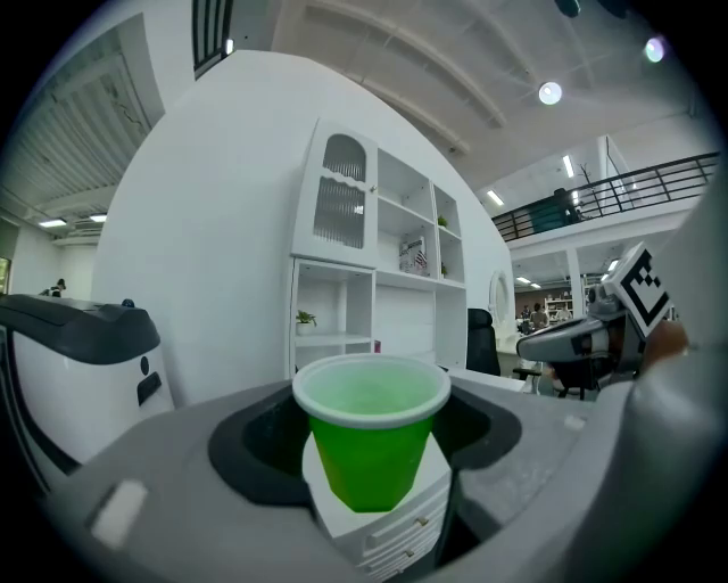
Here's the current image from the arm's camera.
> How far away does the cup seen at column 371, row 438 sit from the point where this was shot?
Depth: 6.4 cm.
> What distance separates pixel column 488, row 269 from the camera?
Pixel column 488, row 269 sits about 165.6 cm away.
> How far does pixel column 307, row 140 lie from the point of view of this shot?
Close to 82.5 cm.
